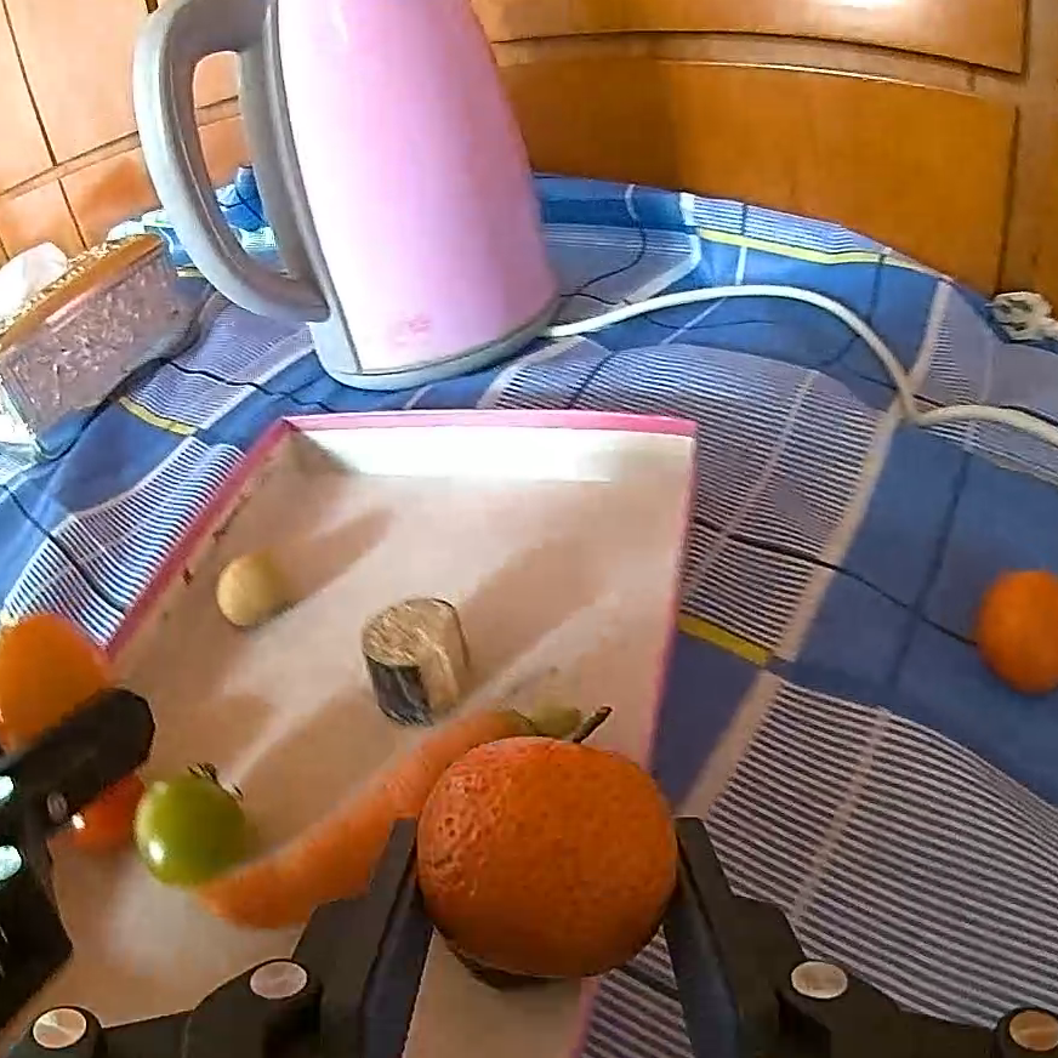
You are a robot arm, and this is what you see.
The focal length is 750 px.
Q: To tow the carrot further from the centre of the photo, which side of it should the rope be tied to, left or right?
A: left
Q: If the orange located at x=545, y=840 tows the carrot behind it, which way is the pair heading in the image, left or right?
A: right
